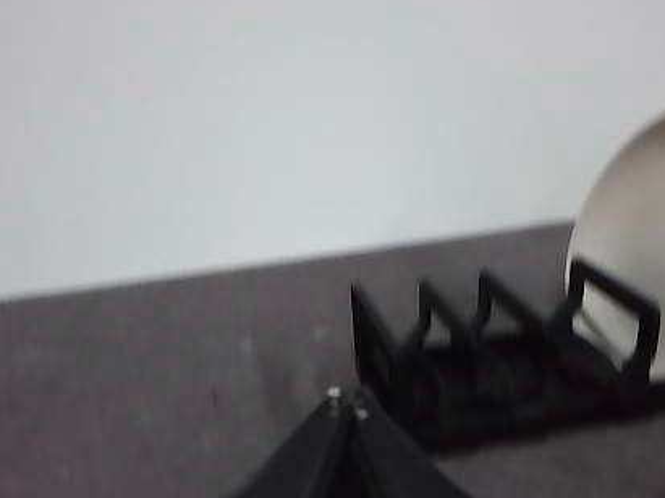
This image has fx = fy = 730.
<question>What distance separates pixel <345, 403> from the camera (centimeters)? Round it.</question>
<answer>About 12 cm.</answer>
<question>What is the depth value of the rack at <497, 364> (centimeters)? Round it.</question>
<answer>The camera is 51 cm from the rack at <497, 364>.</answer>
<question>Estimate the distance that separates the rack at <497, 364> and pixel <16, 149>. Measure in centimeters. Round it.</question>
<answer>About 51 cm.</answer>
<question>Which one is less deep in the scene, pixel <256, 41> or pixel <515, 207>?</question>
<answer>Pixel <256, 41>.</answer>
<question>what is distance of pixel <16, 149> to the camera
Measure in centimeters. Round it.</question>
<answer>It's 74 cm away.</answer>
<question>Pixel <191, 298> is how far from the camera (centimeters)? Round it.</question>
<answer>About 74 cm from the camera.</answer>
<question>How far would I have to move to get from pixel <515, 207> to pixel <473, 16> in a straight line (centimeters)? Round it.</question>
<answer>I'd say 22 cm.</answer>
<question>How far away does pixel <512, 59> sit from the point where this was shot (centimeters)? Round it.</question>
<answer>It's roughly 80 cm from the lens.</answer>
